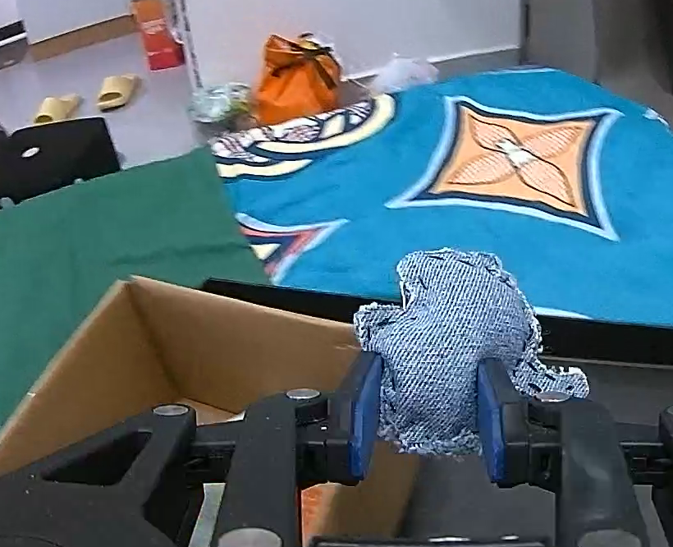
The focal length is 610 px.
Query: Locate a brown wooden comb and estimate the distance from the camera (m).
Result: Brown wooden comb not visible
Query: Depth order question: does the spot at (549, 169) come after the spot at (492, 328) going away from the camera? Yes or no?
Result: Yes
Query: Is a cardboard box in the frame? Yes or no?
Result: Yes
